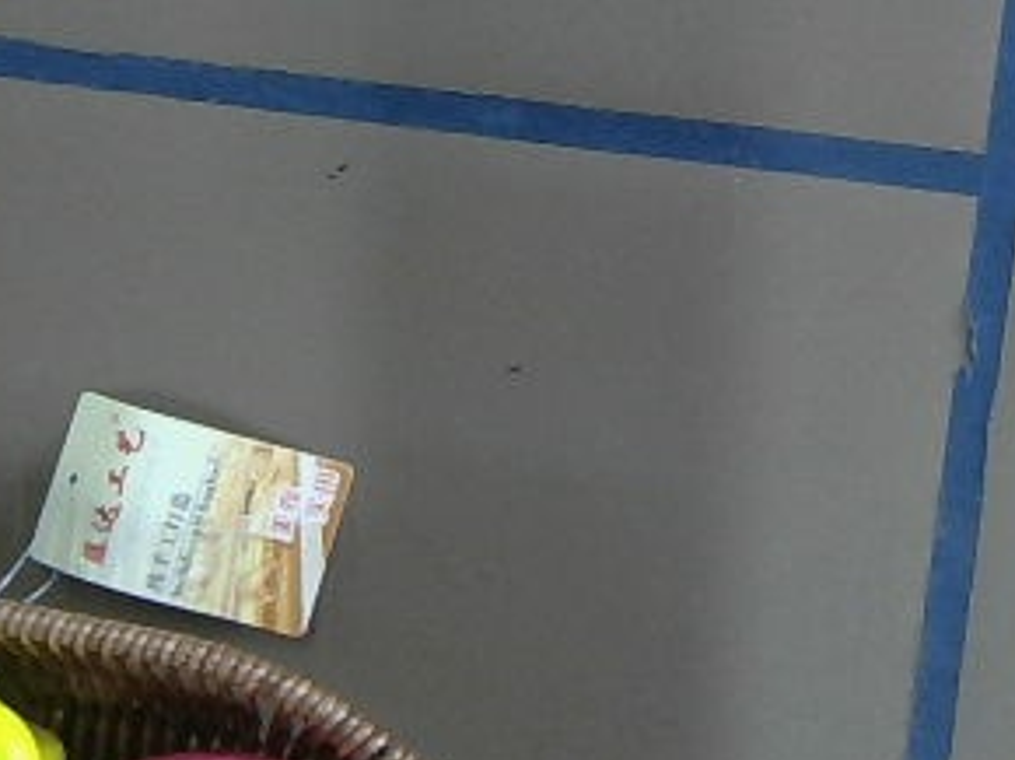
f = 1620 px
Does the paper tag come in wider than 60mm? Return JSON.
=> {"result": false}
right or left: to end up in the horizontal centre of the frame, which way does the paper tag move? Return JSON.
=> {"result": "right"}
